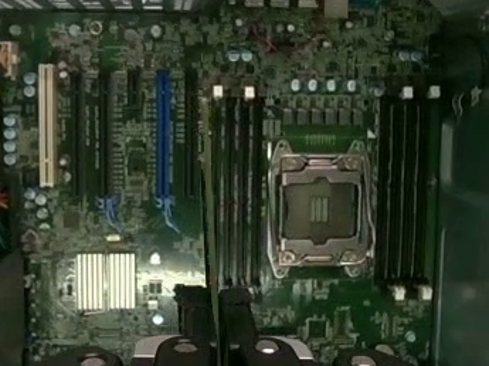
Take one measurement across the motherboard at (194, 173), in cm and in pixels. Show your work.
Actual size: about 31.5 cm
Opposite edges: (6, 173), (435, 173)
Size in pixels = 435 - 6 = 429 px
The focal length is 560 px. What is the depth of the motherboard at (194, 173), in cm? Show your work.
Distance = focal length * actual size / size in pixels = 560 * 31.5 / 429 = 41.1 cm
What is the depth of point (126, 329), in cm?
41.3
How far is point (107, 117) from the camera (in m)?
0.396
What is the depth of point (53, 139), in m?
0.388
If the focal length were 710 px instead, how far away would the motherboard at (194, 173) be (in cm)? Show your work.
Distance = focal length * actual size / size in pixels = 710 * 31.5 / 429 = 52.1 cm
